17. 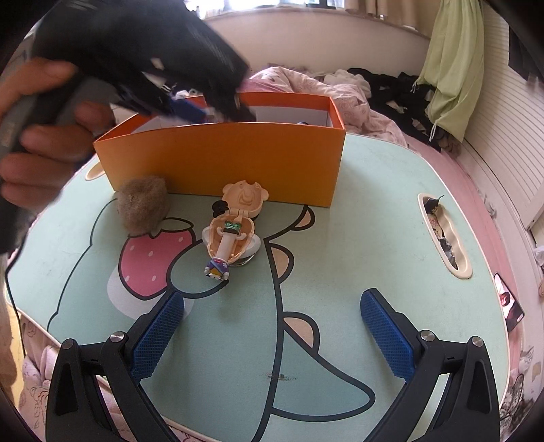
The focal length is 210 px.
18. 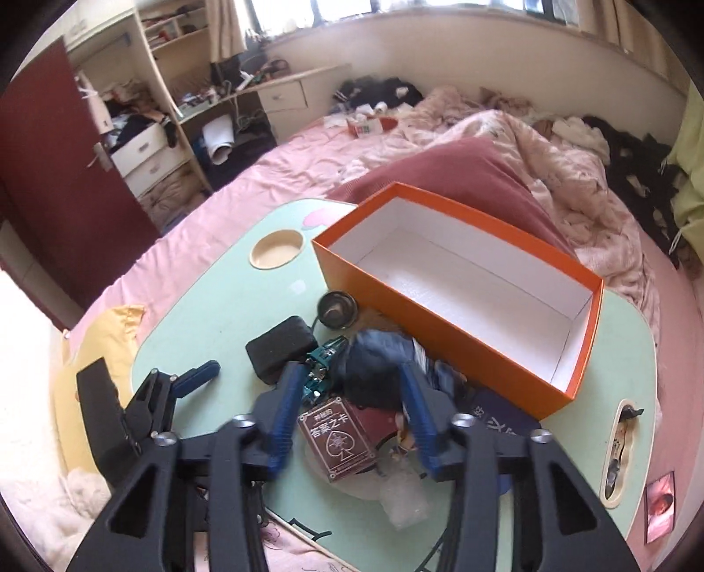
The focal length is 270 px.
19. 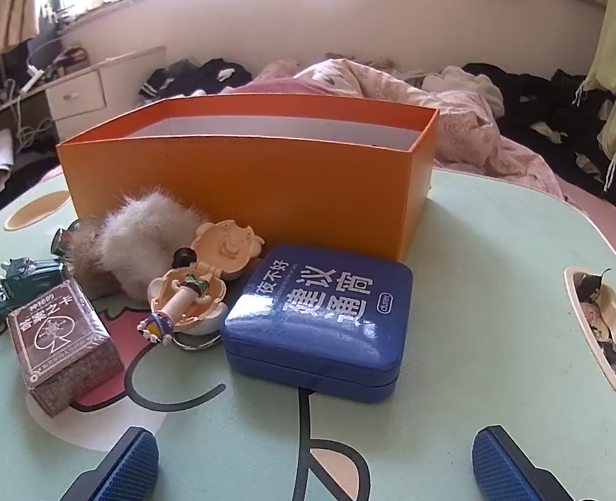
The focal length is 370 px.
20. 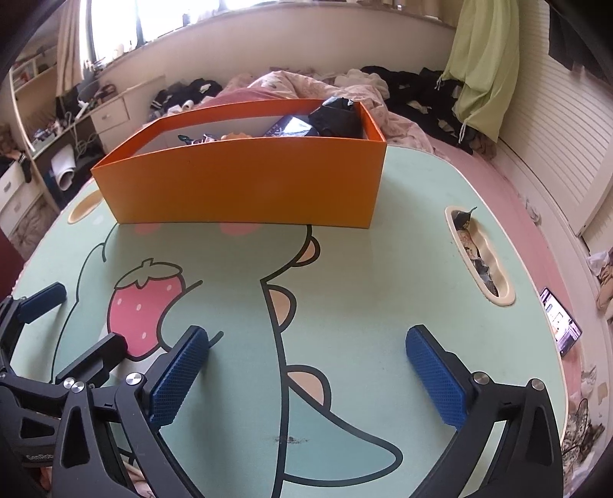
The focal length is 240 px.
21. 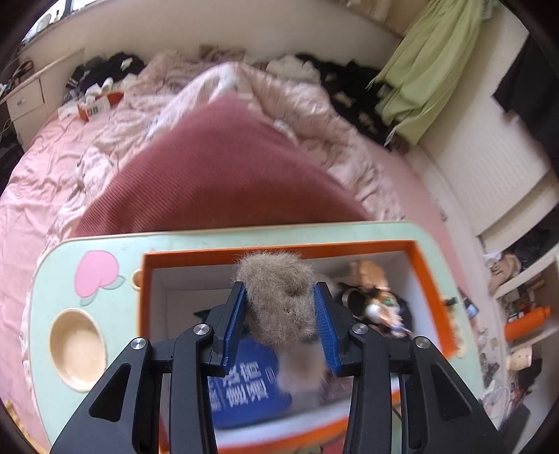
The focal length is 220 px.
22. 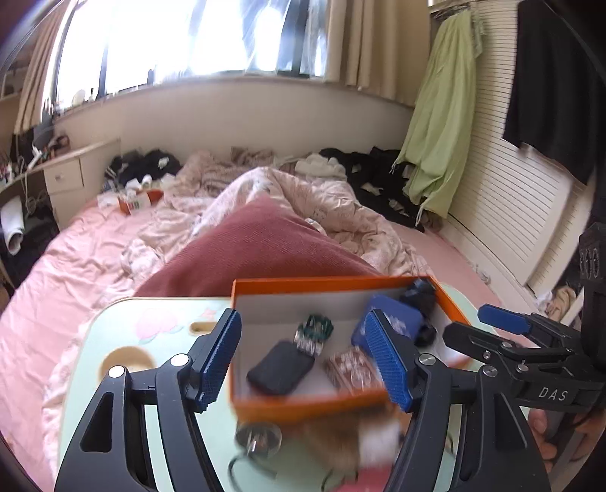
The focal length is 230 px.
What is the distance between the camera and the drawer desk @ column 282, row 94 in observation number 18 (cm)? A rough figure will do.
About 113 cm.
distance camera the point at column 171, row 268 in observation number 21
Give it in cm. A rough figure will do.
About 13 cm.
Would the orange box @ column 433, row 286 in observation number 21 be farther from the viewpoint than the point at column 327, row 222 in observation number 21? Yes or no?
No.
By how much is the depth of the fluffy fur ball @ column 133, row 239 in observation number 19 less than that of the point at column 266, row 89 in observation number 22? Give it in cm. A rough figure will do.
88 cm.
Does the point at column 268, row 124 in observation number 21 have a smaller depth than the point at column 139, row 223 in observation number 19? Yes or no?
No.
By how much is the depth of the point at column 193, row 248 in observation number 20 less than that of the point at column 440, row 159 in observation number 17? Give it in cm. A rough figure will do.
46 cm.
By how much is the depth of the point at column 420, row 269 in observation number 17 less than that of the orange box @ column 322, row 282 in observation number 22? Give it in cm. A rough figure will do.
12 cm.
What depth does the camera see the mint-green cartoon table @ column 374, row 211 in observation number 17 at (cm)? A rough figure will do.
About 16 cm.
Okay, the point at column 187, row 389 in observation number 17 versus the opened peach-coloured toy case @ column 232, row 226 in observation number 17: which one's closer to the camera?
The point at column 187, row 389 in observation number 17.
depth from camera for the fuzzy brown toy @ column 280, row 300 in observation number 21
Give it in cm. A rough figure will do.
About 10 cm.
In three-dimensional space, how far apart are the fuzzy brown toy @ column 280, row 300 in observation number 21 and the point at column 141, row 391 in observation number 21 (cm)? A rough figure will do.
About 8 cm.
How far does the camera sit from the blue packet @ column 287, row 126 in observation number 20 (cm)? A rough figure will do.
About 19 cm.
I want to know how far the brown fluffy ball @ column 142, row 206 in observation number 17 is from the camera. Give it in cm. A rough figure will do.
About 13 cm.
